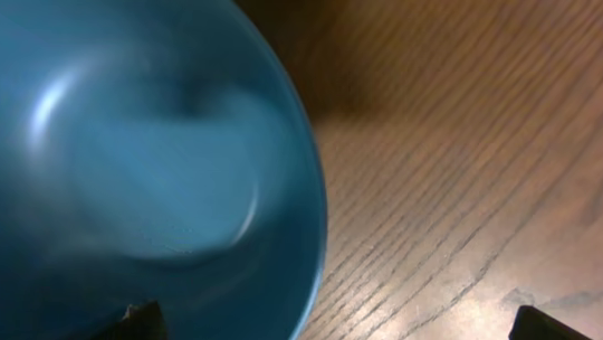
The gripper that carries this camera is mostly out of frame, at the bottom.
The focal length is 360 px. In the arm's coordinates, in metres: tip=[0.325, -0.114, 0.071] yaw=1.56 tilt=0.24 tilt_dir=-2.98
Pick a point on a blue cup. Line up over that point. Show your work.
Blue cup: pixel (153, 195)
Where the gripper would land: (340, 239)
Offset right in the picture ~ -0.089 m
Offset up in the picture ~ 0.021 m
Picture right, in the arm's axes = (cos(yaw), sin(yaw)) = (cos(1.56), sin(1.56)) = (0.011, 1.000)
Picture up, in the arm's axes = (-sin(yaw), cos(yaw)) = (-1.000, 0.011)
Move = offset right * picture right + offset up * picture up = -0.089 * (0.011, 1.000) + 0.021 * (-1.000, 0.011) = (-0.022, -0.089) m
Goal = tip + move = (0.325, -0.114) + (-0.022, -0.089) = (0.303, -0.203) m
Length of the move = sqrt((-0.022)**2 + (-0.089)**2) = 0.092 m
Lined up before the move (within 0.02 m)? 0.092 >= 0.02, so no
